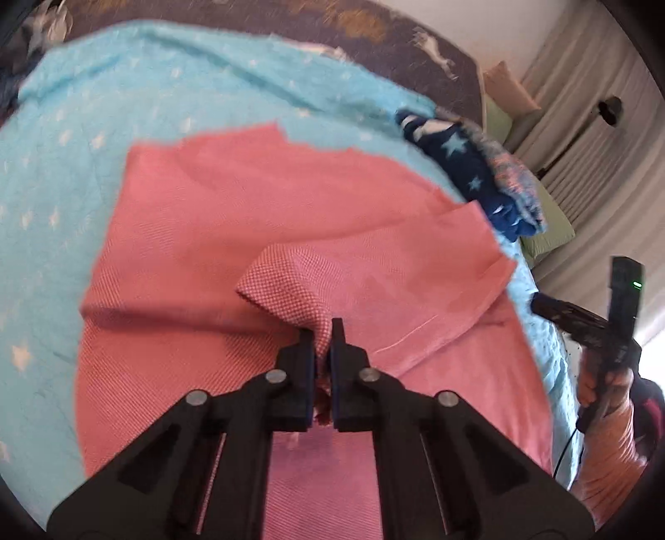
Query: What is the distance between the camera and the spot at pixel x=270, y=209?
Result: About 6.6 inches.
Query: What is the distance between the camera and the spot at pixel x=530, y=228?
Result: About 14.6 inches.
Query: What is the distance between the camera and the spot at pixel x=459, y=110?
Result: About 31.6 inches.
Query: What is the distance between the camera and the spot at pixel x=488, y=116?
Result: About 34.9 inches.
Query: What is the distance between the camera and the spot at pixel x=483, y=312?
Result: About 7.2 inches.
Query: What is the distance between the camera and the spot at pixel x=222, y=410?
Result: About 2.6 inches.
